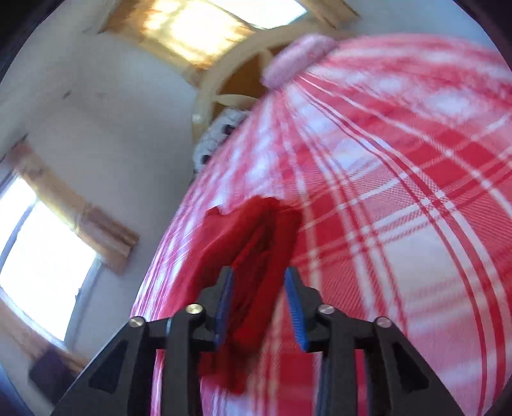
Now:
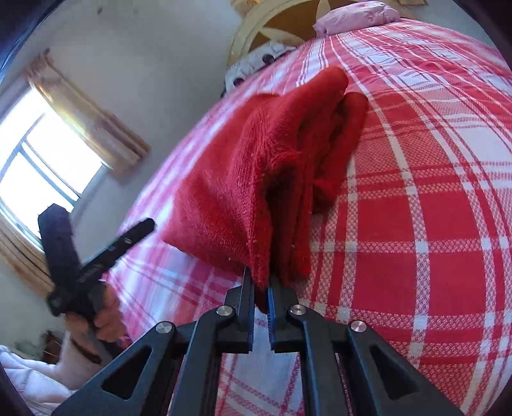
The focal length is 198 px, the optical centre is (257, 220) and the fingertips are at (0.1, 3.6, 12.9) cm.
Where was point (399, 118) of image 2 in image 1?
[326, 240]
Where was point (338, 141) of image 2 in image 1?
[267, 276]
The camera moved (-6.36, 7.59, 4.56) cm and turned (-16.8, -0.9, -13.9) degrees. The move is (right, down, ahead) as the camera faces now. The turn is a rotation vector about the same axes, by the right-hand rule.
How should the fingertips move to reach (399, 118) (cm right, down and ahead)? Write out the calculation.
Match in image 1: (326, 240)
Lens distortion: too large to triangulate
Depth by eye ≈ 12.7 cm
Right of the camera ≈ 12.9 cm
Down from the camera ≈ -9.3 cm
Offset = (right, down, depth) − fingertips = (12.9, -9.3, 12.7) − (0.1, 3.6, 12.9) = (12.8, -12.9, -0.2) cm
Between the fingers? no
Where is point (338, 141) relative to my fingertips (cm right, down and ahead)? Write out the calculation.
Match in image 1: (267, 276)
Lens distortion: too large to triangulate
Depth by eye ≈ 14.8 cm
Right of the camera ≈ 6.9 cm
Down from the camera ≈ -6.7 cm
Offset = (right, down, depth) − fingertips = (6.9, -6.7, 14.8) − (0.1, 3.6, 12.9) = (6.8, -10.3, 1.9) cm
Between the fingers? no
